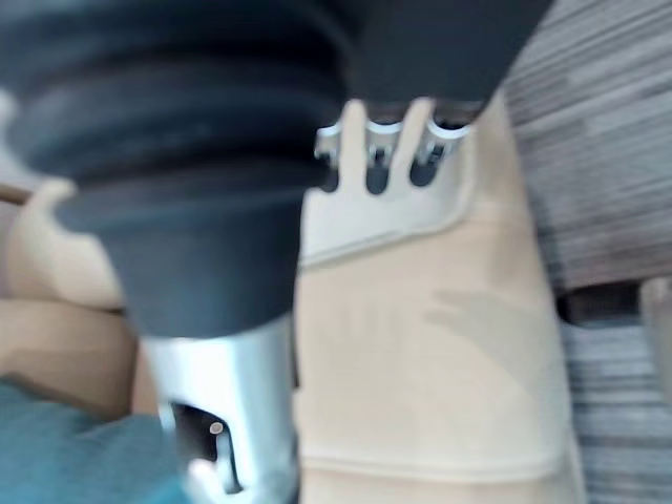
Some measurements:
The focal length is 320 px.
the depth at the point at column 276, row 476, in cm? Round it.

The point at column 276, row 476 sits about 6 cm away.

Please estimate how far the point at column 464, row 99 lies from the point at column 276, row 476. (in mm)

My estimate is 91 mm.

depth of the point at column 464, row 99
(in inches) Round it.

3 in from the camera.

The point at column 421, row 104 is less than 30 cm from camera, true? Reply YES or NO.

YES

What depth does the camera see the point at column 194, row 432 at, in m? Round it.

That's 0.06 m.

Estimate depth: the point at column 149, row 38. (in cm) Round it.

Somewhere near 4 cm.

